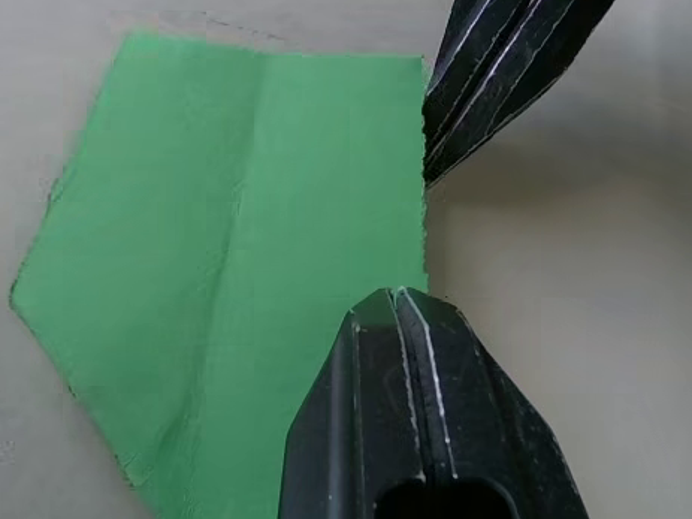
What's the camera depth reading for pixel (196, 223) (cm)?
11.3 cm

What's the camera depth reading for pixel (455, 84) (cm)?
13.4 cm

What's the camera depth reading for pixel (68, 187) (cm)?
12.4 cm

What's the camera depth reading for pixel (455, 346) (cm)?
7.1 cm

